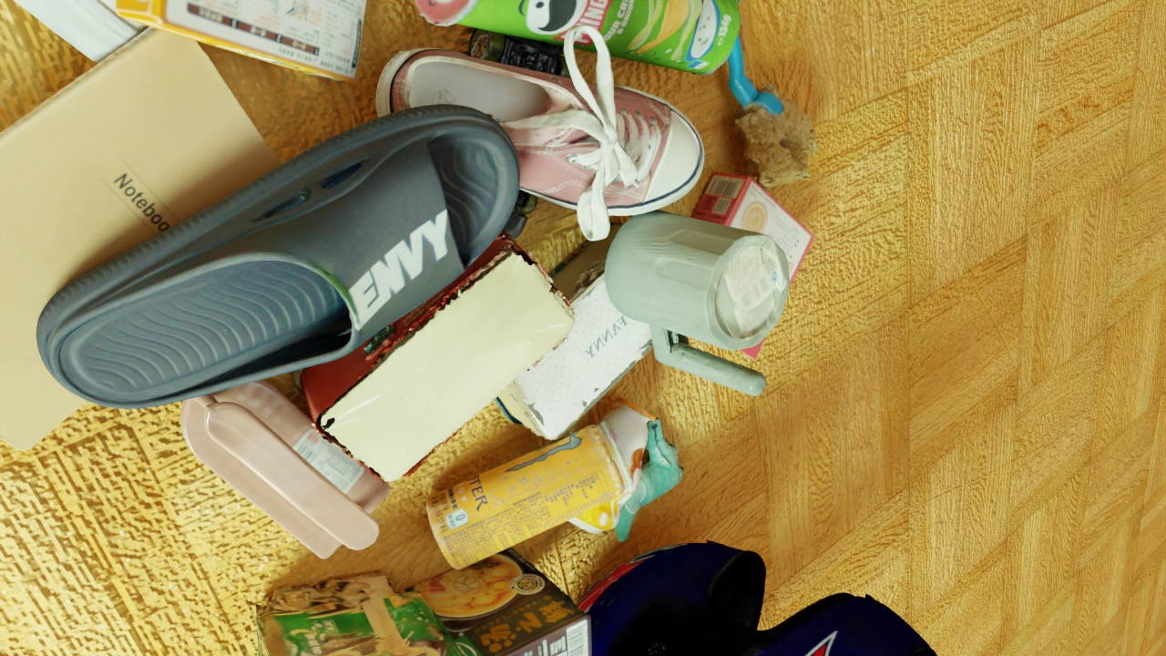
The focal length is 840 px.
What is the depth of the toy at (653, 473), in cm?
74.4
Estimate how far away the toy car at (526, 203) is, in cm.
55.6
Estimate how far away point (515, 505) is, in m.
0.59
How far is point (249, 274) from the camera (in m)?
0.40
